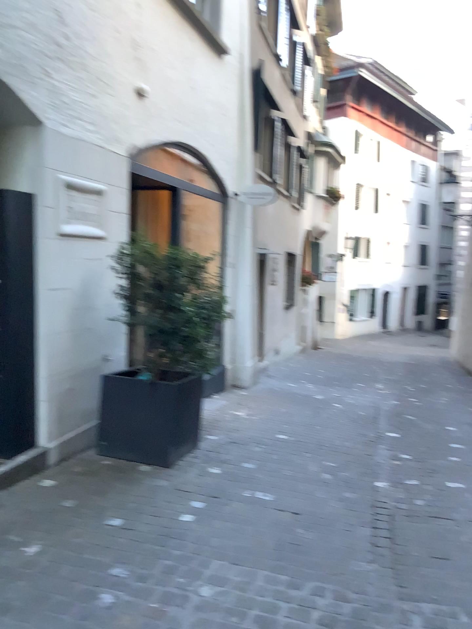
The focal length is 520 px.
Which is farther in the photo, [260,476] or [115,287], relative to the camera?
[115,287]

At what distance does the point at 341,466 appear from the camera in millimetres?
4090

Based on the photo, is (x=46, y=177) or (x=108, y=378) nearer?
(x=46, y=177)

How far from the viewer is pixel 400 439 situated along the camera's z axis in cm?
500

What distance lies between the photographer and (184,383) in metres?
3.93

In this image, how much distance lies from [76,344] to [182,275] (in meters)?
0.94

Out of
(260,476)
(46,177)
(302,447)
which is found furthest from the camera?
(302,447)

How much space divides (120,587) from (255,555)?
0.70 meters

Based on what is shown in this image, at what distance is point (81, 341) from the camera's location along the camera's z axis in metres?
3.94

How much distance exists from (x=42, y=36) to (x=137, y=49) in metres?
0.94

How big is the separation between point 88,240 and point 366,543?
2.71m

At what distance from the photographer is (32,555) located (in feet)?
7.95

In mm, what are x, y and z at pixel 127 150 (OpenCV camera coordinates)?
(-859, -1264, 4199)

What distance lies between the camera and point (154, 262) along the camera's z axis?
388 cm

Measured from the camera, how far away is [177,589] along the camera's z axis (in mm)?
2254

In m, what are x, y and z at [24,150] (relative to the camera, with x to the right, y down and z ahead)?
(-1.36, -1.02, 3.38)

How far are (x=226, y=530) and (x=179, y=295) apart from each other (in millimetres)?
1724

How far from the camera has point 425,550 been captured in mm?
2785

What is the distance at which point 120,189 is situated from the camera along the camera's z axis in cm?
419

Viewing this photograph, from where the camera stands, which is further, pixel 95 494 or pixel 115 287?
pixel 115 287

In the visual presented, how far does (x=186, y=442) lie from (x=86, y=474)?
80 cm

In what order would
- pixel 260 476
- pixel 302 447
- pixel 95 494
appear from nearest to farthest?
pixel 95 494, pixel 260 476, pixel 302 447

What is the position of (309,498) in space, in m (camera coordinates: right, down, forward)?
(0.48, 1.24, 3.39)
